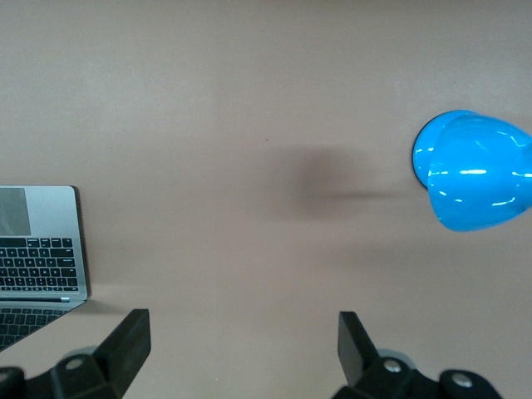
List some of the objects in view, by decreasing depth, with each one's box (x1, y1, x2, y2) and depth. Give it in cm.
- silver laptop: [0, 185, 89, 351]; 57.0 cm
- blue desk lamp: [412, 110, 532, 232]; 29.1 cm

